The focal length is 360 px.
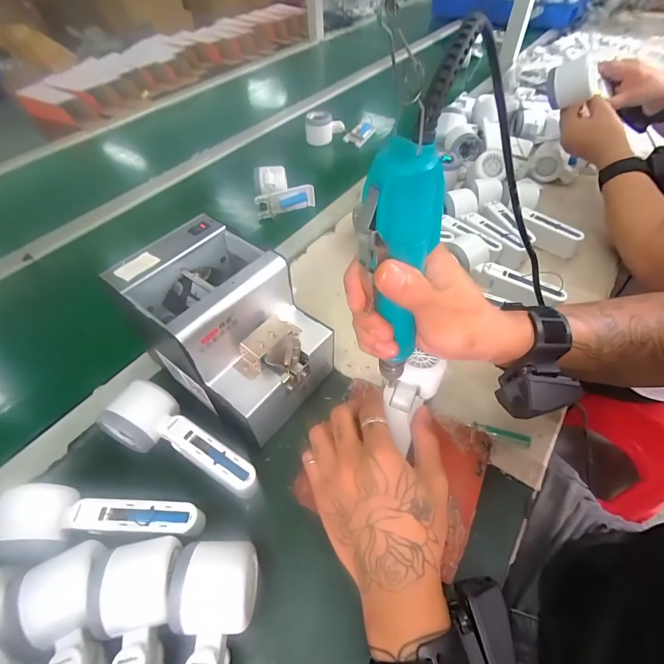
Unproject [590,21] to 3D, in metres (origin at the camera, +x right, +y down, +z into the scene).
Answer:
(0.895, -1.072, 1.247)

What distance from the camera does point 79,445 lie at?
0.36 meters

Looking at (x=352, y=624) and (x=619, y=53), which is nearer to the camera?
(x=352, y=624)

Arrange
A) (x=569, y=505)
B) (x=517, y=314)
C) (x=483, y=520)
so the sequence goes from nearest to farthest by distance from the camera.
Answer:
(x=517, y=314) < (x=483, y=520) < (x=569, y=505)

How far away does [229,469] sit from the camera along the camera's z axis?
322 mm

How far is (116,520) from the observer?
295 millimetres

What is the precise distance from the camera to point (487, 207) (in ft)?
1.82

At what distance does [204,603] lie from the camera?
10.42 inches

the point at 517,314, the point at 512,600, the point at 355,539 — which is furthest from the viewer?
the point at 512,600

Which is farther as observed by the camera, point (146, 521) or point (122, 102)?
point (122, 102)

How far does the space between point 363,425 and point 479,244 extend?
1.118 feet

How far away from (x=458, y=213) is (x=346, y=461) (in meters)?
0.43

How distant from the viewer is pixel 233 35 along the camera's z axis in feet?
3.82

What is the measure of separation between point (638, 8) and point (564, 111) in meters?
1.31

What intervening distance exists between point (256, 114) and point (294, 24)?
30.6 centimetres

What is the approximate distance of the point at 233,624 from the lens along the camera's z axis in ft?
0.86

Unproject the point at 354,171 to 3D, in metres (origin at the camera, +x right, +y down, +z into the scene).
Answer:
(0.053, -0.370, 0.835)

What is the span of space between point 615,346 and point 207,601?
1.237 feet

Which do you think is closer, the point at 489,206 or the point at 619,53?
the point at 489,206

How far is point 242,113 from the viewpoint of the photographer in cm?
119.8

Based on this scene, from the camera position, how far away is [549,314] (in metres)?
0.28

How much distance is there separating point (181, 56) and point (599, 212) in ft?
3.67

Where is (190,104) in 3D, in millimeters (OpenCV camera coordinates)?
(-418, -672, 1066)
